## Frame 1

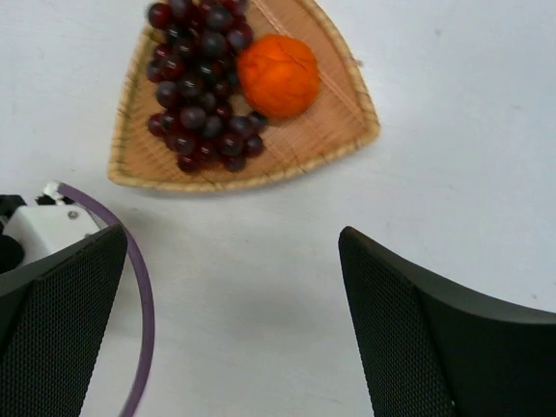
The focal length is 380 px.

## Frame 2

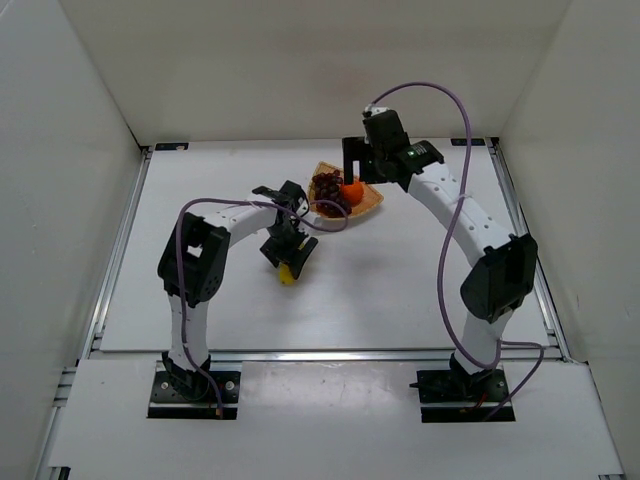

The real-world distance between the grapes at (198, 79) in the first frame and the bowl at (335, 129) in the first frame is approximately 12 centimetres.
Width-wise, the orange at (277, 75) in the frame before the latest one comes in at 6 centimetres.
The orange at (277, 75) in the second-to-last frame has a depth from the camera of 28 centimetres.
